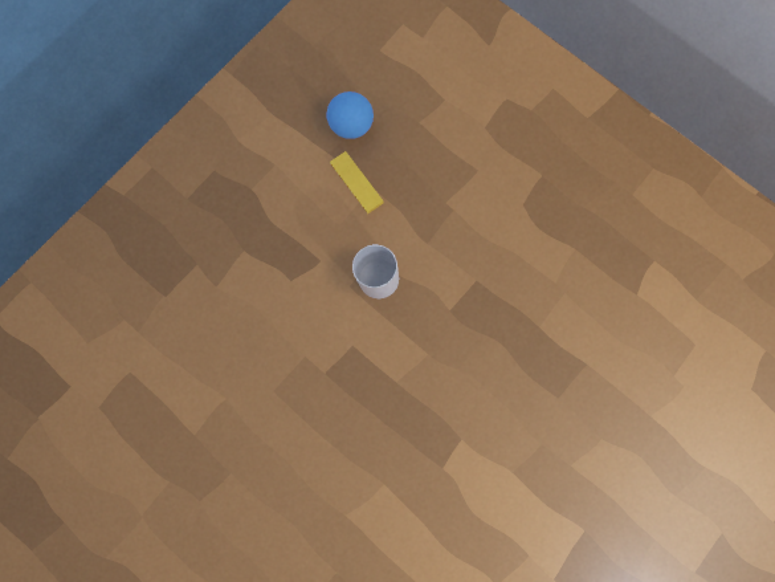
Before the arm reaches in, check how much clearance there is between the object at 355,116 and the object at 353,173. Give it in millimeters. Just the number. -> 16
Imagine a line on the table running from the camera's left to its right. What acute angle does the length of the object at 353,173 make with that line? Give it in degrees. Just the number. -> 55
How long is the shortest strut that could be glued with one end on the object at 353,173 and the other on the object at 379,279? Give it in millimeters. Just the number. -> 59
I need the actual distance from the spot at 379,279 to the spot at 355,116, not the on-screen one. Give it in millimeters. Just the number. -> 196
